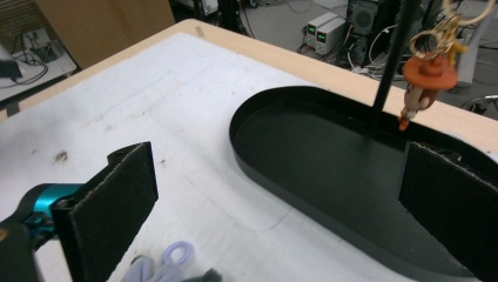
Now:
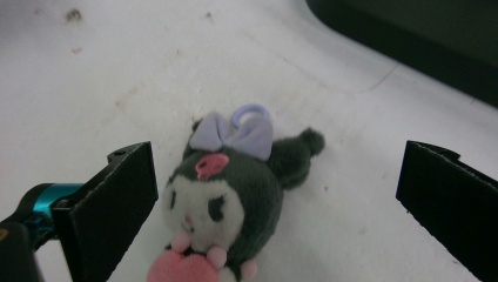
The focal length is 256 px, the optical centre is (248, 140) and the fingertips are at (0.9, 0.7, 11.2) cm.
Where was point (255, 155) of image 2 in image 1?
out of view
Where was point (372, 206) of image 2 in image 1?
out of view
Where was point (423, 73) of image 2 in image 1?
[308, 216]
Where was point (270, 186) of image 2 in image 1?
out of view
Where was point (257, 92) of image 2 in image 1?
[188, 229]
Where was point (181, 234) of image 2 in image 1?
out of view
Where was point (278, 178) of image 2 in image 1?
out of view
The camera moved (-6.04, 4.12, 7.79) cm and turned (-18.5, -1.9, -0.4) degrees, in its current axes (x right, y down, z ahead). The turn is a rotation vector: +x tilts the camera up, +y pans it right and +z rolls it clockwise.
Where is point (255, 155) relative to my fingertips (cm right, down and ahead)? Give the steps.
Match in image 1: out of view, so can't triangulate
Depth by eye: about 13.6 cm
Right of the camera = (x - centre x) * depth / focal length = (255 - 248) * 13.6 / 256 = 0.4 cm
Down from the camera = (y - centre y) * depth / focal length = (155 - 140) * 13.6 / 256 = 0.8 cm
From the fingertips = (right, down, depth) - fingertips = (0.4, 0.8, 13.6) - (0.9, 0.7, 11.2) = (-0.5, 0.1, 2.4) cm
If I closed now, would that point be between the fingertips? no
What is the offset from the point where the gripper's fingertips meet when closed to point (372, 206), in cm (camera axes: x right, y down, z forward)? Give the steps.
Match in image 1: out of view, so can't triangulate
Depth by eye: about 15.7 cm
Right of the camera = (x - centre x) * depth / focal length = (372 - 248) * 15.7 / 256 = 7.6 cm
Down from the camera = (y - centre y) * depth / focal length = (206 - 140) * 15.7 / 256 = 4.0 cm
From the fingertips = (right, down, depth) - fingertips = (7.6, 4.0, 15.7) - (0.9, 0.7, 11.2) = (6.7, 3.3, 4.5) cm
If I closed now, would that point be between the fingertips? no
